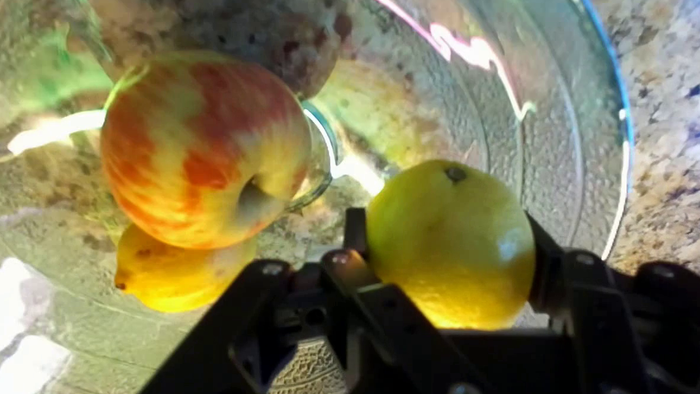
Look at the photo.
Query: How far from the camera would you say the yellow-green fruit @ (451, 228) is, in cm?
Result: It's roughly 12.6 cm from the lens.
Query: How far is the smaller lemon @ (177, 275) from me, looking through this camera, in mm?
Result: Roughly 208 mm.
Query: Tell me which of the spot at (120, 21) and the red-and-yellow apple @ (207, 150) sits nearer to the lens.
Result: The red-and-yellow apple @ (207, 150), I think.
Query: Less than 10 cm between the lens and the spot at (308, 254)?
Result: No.
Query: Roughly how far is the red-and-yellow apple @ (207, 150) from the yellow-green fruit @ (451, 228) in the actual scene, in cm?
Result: Best guess: 8.5 cm.
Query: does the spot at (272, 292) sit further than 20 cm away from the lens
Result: No.
